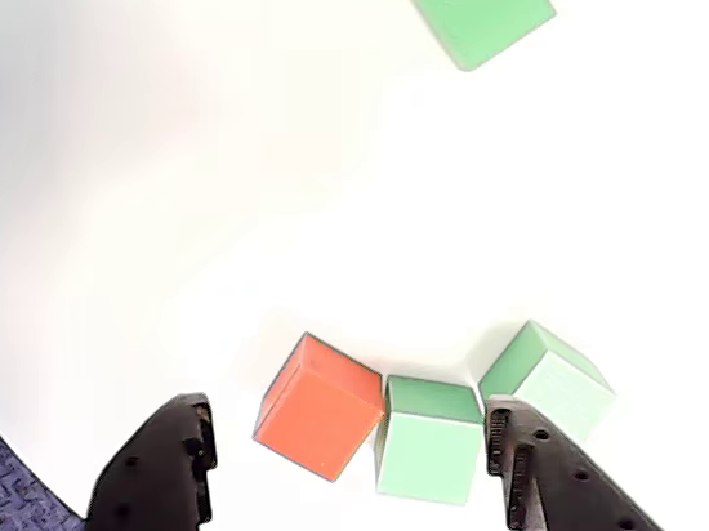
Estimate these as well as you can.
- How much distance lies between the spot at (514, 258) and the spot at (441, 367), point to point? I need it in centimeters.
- 3.4 cm
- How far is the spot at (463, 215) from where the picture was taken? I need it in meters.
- 0.176 m
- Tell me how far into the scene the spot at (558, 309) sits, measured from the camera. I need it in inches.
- 7.2 in
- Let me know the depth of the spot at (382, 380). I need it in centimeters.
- 18.1 cm
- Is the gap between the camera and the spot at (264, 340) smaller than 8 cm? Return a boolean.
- False
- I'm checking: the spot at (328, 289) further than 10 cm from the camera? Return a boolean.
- True
